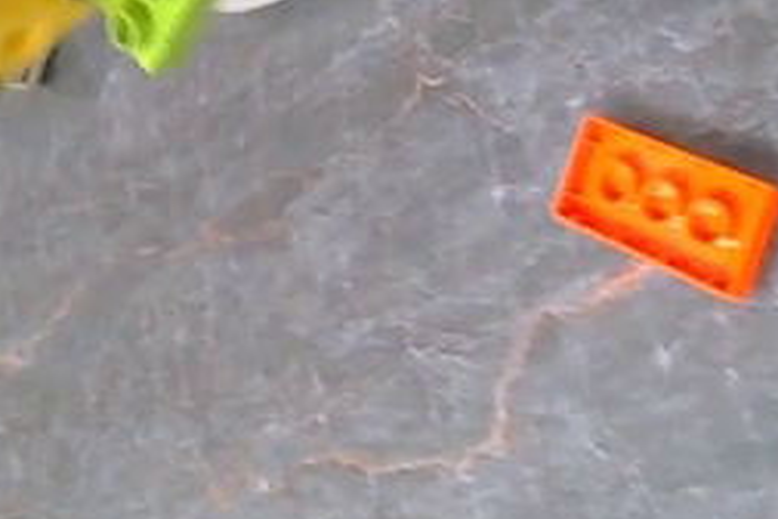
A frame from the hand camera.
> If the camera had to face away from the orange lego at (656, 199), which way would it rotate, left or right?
left
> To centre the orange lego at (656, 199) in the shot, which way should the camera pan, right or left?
right
